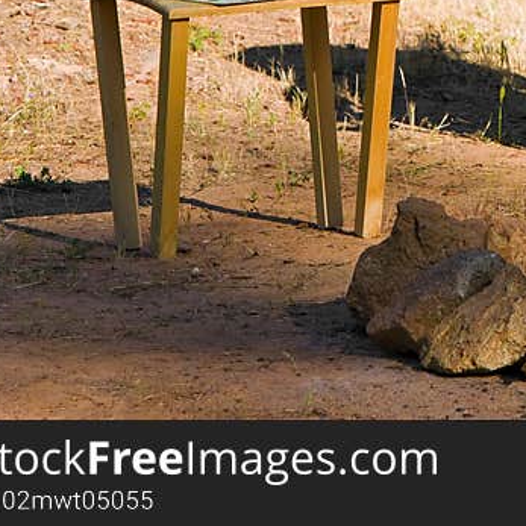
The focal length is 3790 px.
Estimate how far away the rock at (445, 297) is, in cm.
698.0
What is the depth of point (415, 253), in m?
7.414
